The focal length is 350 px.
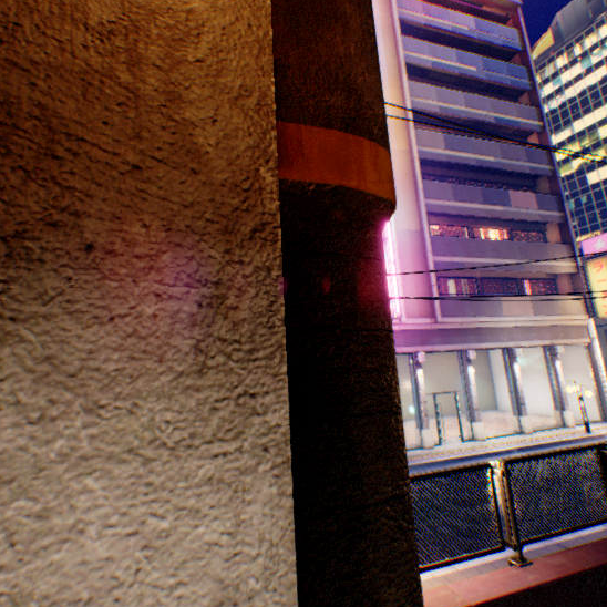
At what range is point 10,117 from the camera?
1.15m

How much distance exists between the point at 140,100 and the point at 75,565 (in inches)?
58.4

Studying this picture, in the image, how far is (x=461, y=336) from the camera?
17.6 metres

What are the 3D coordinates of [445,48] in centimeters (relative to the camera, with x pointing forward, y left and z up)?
(2104, -881, 1585)

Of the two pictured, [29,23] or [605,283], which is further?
[605,283]

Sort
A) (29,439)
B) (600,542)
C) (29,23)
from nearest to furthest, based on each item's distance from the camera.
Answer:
(29,439) → (29,23) → (600,542)

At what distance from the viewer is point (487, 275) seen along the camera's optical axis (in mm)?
20337

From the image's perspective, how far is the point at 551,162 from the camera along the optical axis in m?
21.8

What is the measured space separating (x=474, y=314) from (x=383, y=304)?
17.9 m

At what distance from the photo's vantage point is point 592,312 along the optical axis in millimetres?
19878

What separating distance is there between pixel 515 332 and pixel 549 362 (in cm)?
279

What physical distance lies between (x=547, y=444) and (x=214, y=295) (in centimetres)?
1934

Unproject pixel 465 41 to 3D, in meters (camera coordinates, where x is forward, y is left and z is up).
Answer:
(22.75, -10.89, 17.61)

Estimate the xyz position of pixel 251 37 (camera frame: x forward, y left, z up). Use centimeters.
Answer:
(147, 22, 115)

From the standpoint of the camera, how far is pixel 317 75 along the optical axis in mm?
1934

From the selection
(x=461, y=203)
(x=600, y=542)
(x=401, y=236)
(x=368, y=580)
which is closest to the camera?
(x=368, y=580)

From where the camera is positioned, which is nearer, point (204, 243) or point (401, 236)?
point (204, 243)

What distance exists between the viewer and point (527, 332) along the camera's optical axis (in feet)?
62.0

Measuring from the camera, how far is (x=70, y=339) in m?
1.09

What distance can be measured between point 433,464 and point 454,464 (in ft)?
2.68

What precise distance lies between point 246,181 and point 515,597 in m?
5.84

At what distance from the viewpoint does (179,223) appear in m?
1.24
